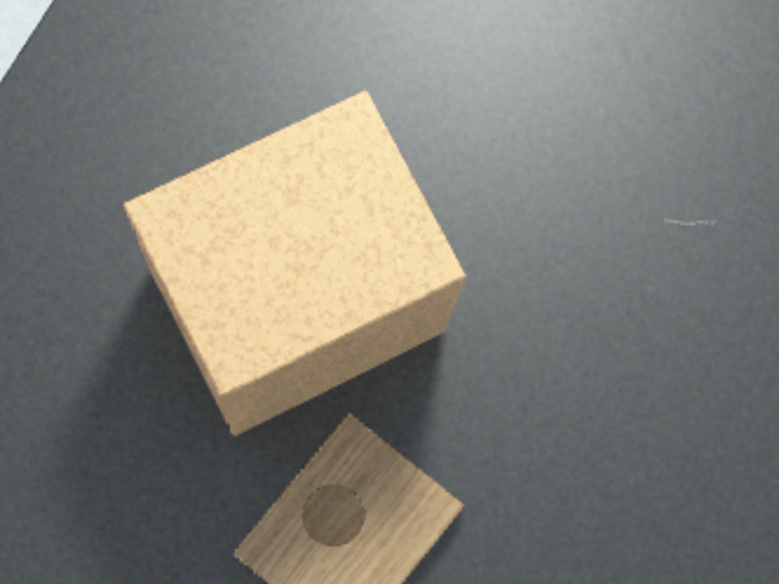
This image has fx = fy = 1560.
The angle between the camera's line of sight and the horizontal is 76°.
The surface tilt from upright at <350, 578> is 90°.
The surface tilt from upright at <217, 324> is 90°.
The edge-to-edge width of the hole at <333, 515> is 25 mm.
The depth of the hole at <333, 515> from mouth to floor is 8 mm.
